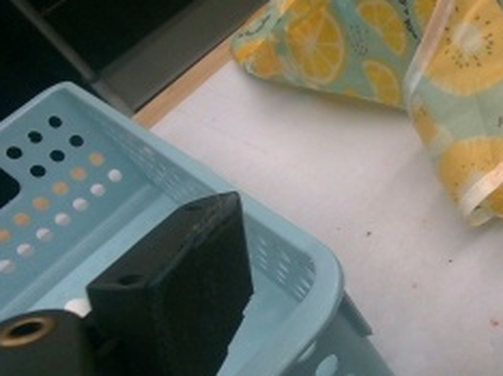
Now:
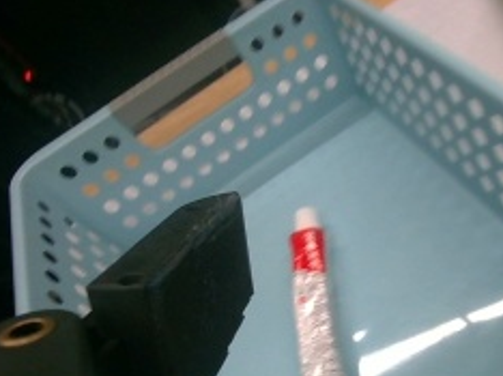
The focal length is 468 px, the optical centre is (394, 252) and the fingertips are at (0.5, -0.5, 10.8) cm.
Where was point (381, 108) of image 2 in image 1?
[164, 190]
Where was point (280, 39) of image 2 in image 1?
[41, 144]
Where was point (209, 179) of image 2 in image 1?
out of view
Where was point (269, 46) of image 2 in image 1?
[30, 151]
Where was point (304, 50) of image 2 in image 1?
[72, 150]
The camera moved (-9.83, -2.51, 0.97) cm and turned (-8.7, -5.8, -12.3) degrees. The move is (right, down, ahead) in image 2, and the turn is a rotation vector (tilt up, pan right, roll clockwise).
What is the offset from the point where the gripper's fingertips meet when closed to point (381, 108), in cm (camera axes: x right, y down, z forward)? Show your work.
Same point in image 1: (164, 190)
Lens distortion: small
With the camera's turn undone = (164, 190) rotated by (8.7, 5.8, 12.3) degrees = (238, 77)
Parallax in x = 238 - 381 = -143 px
Pixels from centre = 238 - 394 = -156 px
Depth = (focal length · move right - pixels from centre · move ahead) / parallax = (468 · (-9.83) - (-156) · 0.97) / (-143) = (-4600.44 - (-151.32)) / (-143) = -4449.12 / (-143) = 31.1 cm
Right of the camera = (x - centre x) · depth / focal length = (381 - 394) · 31.1 / 468 = -0.9 cm
Down from the camera = (y - centre y) · depth / focal length = (108 - 252) · 31.1 / 468 = -9.6 cm
Offset = (right, down, depth) - fingertips = (-0.9, -9.6, 31.1) - (0.5, -0.5, 10.8) = (-1.4, -9.1, 20.3) cm
Between the fingers? no
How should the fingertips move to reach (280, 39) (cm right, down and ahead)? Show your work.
Same point in image 1: (41, 144)
Lens distortion: small
With the camera's turn undone = (41, 144) rotated by (8.7, 5.8, 12.3) degrees = (130, 7)
Parallax in x = 130 - 280 = -150 px
Pixels from centre = 130 - 394 = -264 px
Depth = (focal length · move right - pixels from centre · move ahead) / parallax = (468 · (-9.83) - (-264) · 0.97) / (-150) = (-4600.44 - (-256.08)) / (-150) = -4344.36 / (-150) = 29.0 cm
Right of the camera = (x - centre x) · depth / focal length = (280 - 394) · 29.0 / 468 = -7.1 cm
Down from the camera = (y - centre y) · depth / focal length = (39 - 252) · 29.0 / 468 = -13.2 cm
Offset = (right, down, depth) - fingertips = (-7.1, -13.2, 29.0) - (0.5, -0.5, 10.8) = (-7.6, -12.7, 18.2) cm
Between the fingers? no
